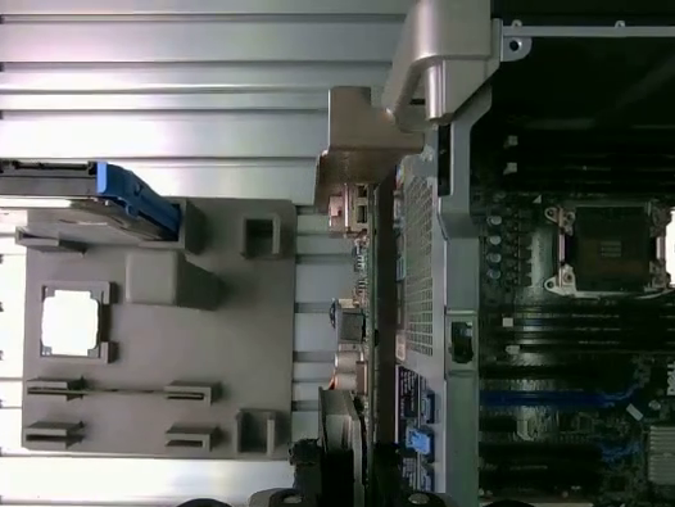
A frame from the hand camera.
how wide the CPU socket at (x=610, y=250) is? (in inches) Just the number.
3.2

